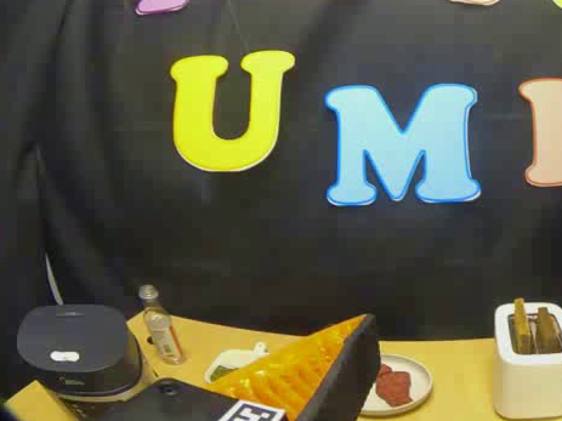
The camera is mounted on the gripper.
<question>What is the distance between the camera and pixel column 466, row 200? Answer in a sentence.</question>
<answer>Pixel column 466, row 200 appears at a camera distance of 85.9 centimeters.</answer>
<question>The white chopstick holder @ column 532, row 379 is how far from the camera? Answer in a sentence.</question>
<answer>The range from the camera to the white chopstick holder @ column 532, row 379 is 43.2 centimeters.</answer>
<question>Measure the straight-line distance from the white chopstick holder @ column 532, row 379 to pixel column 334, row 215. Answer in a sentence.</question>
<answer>As the crow flies, the white chopstick holder @ column 532, row 379 to pixel column 334, row 215 is 61.4 centimeters.</answer>
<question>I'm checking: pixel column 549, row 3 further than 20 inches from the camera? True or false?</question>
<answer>True</answer>
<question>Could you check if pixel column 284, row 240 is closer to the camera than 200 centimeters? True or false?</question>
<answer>True</answer>
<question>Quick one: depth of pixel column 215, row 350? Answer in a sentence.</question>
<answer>Pixel column 215, row 350 has a depth from the camera of 89.0 centimeters.</answer>
